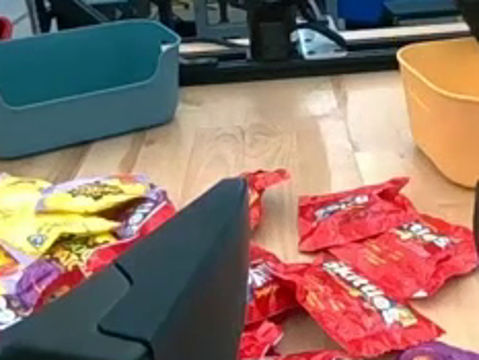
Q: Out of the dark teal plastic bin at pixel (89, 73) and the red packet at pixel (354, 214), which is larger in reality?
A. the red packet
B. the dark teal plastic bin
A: B. the dark teal plastic bin
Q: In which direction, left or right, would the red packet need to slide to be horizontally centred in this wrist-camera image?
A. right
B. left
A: B. left
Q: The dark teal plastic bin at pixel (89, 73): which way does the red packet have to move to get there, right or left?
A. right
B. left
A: B. left
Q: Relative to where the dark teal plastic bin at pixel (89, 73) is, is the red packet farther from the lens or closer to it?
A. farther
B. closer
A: B. closer
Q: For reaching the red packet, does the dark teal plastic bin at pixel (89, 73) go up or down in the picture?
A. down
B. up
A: A. down
